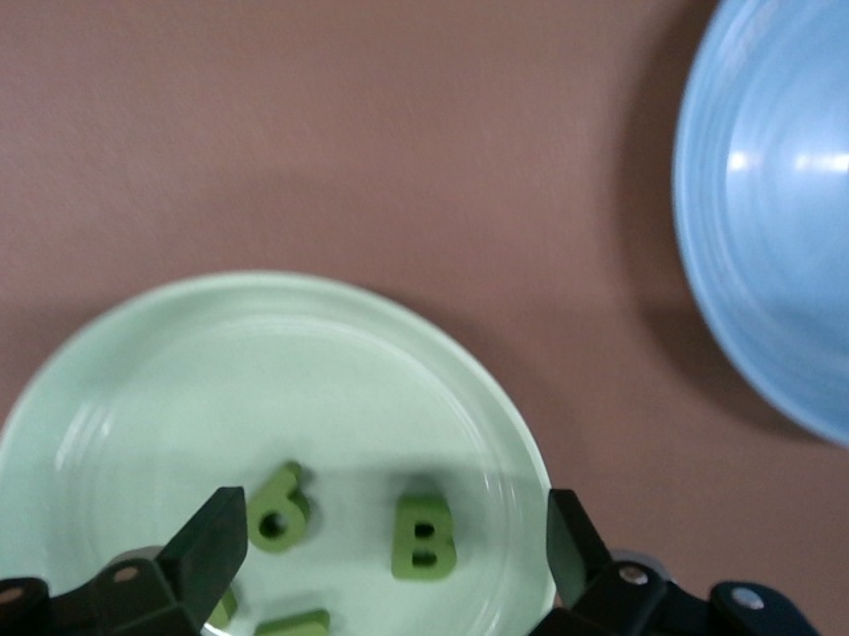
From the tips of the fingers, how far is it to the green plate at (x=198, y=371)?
Estimated at 9.0 cm.

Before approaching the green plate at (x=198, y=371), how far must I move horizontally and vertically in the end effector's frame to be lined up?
Shift 7.5 cm to the left and 4.2 cm up.

